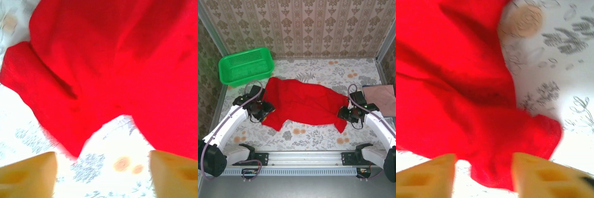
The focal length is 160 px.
The axial distance from the jaws to the red t-shirt at pixel (432, 82) is 0.077 m.
Compared with the jaws, the red t-shirt at pixel (432, 82) is off to the left.
